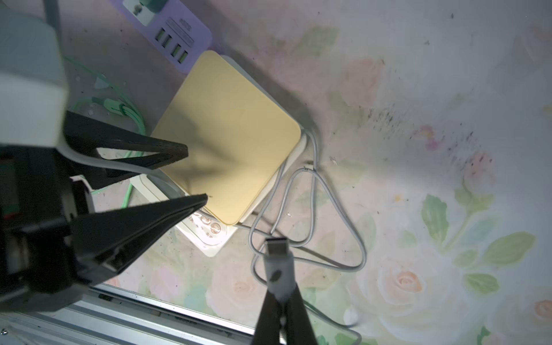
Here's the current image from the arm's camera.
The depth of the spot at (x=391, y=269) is 0.230 m.
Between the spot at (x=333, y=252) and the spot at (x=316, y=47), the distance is 0.223 m.
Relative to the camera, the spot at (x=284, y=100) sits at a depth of 0.225 m.
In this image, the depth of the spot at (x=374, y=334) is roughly 0.239 m.
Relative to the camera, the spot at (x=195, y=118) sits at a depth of 0.197 m.
